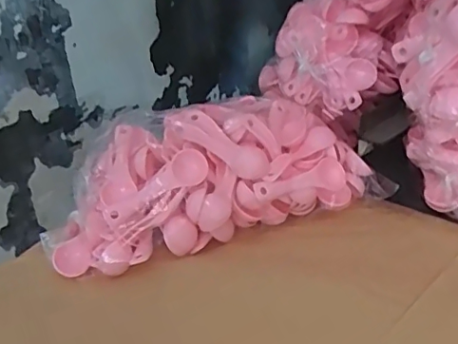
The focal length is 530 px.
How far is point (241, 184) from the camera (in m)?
0.523
